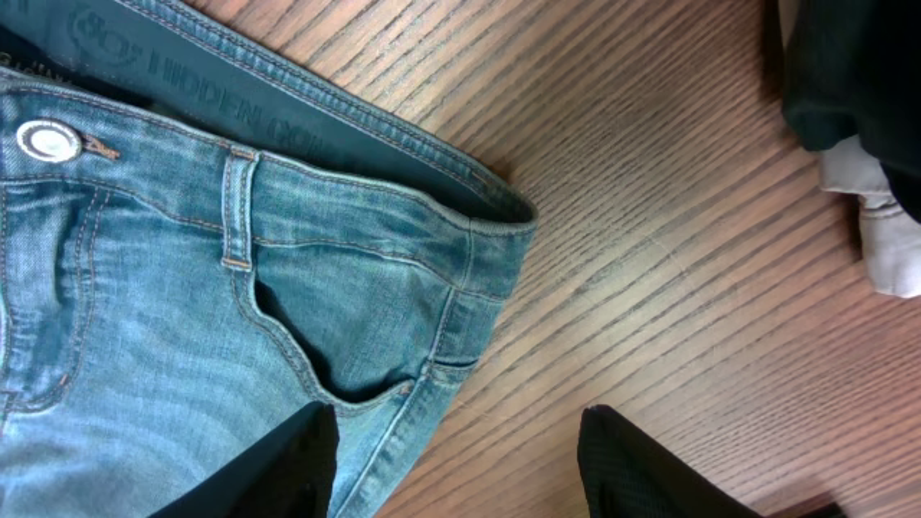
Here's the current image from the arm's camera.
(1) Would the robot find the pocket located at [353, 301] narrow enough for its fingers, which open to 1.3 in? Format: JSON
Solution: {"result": false}
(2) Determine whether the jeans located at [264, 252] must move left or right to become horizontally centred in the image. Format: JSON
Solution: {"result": "right"}
